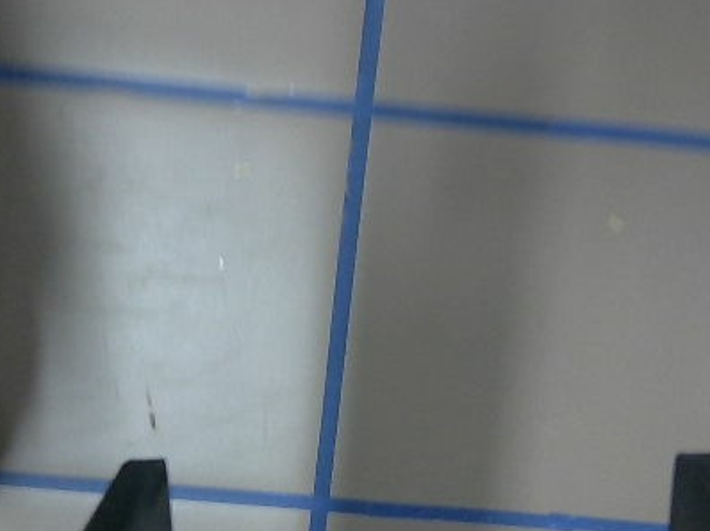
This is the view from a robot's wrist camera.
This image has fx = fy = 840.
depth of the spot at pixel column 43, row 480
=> 48.6 centimetres
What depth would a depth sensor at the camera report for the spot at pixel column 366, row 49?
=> 43.9 centimetres
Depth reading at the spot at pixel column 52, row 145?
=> 44.6 centimetres
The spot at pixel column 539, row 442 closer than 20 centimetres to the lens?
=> No
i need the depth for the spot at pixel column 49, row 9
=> 43.2 centimetres
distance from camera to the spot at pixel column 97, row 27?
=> 43.4 centimetres
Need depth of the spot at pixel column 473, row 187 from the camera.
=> 45.5 centimetres
